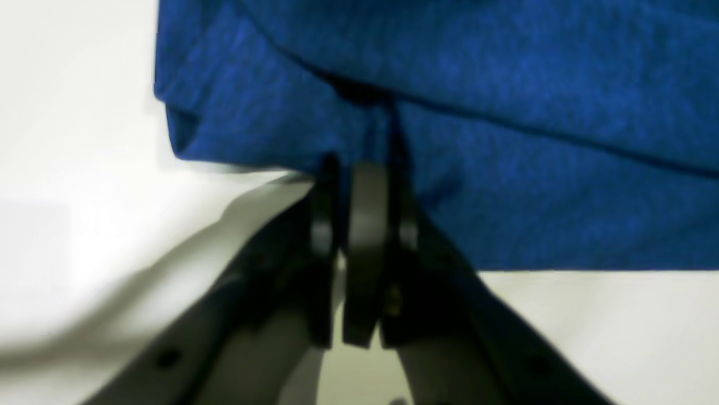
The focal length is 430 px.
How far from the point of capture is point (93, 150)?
111 mm

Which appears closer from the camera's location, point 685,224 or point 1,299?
point 1,299

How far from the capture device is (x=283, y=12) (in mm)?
113

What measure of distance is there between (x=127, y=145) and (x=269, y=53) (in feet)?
0.147

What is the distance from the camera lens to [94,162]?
0.111 meters

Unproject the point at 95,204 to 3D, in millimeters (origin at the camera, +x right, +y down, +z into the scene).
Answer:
(-68, 1, 111)

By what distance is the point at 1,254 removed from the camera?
0.105 m

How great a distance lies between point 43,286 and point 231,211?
50 millimetres

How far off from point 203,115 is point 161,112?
1.6 centimetres

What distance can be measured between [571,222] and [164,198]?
0.127m

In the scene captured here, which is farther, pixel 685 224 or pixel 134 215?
pixel 685 224

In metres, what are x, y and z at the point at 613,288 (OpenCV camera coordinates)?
(0.098, 0.034, 0.164)

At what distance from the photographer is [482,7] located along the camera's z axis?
136 millimetres

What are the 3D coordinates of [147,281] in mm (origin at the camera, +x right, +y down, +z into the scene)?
(-58, 22, 116)

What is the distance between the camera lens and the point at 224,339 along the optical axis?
2.56 inches

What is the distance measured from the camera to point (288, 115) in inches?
4.41

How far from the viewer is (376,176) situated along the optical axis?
0.104 meters

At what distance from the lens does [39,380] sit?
0.355 ft

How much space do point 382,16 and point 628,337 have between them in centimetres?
15.3
